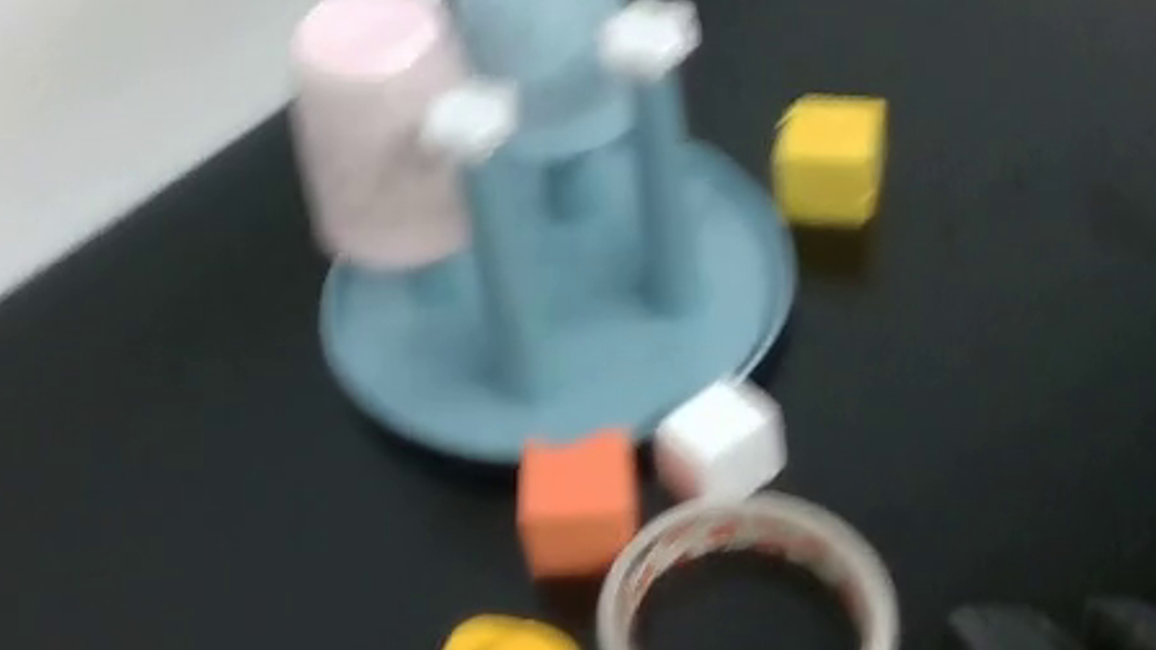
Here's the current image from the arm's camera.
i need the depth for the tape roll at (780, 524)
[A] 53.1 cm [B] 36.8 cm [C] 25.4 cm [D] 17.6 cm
[A]
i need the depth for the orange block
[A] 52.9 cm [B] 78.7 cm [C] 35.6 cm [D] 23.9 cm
[A]
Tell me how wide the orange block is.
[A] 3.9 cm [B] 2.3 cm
[A]
